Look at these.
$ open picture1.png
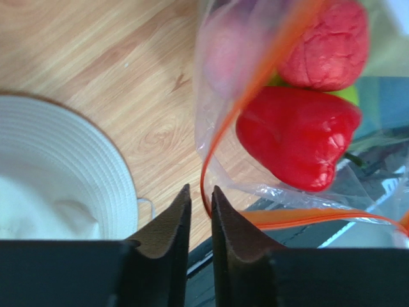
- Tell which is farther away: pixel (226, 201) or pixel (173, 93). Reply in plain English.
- Pixel (173, 93), it's more distant.
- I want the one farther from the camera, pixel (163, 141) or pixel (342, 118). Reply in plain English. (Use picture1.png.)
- Looks like pixel (163, 141).
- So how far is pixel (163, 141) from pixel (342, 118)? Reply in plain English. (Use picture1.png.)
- They're about 0.20 metres apart.
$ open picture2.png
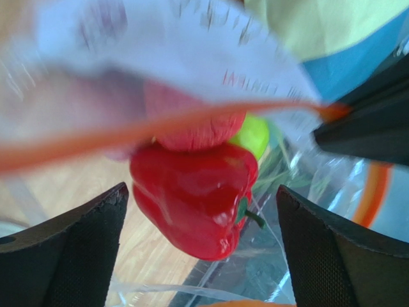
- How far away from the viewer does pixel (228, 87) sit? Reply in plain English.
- Around 0.11 metres.
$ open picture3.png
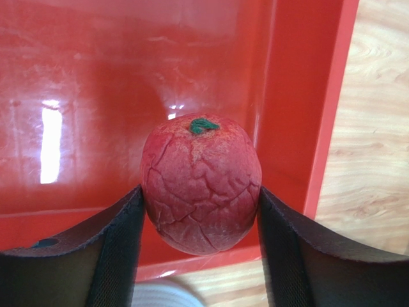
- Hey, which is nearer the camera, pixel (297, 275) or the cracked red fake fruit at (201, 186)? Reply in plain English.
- The nearer one is pixel (297, 275).
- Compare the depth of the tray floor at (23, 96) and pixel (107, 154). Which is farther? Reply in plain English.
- That would be pixel (107, 154).
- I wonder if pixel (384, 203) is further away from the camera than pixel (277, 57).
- yes
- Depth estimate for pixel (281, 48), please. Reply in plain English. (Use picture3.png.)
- Roughly 0.23 metres.
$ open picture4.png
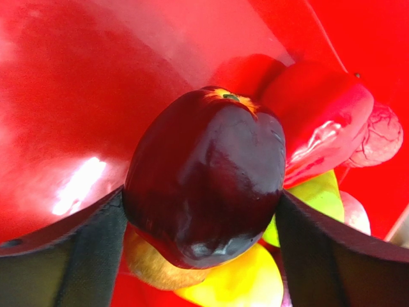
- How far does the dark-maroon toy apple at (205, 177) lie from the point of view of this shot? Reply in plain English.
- The depth is 0.11 metres.
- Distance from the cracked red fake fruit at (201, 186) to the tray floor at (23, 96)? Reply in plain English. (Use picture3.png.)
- roughly 0.16 metres
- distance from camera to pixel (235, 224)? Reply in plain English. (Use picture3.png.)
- Around 0.12 metres.
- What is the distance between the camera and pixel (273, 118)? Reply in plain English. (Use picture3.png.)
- Approximately 0.24 metres.
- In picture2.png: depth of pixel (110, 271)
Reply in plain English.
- About 0.12 metres from the camera.
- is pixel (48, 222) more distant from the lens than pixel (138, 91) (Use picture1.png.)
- no
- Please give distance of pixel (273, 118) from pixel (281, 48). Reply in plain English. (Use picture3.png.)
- 0.06 metres
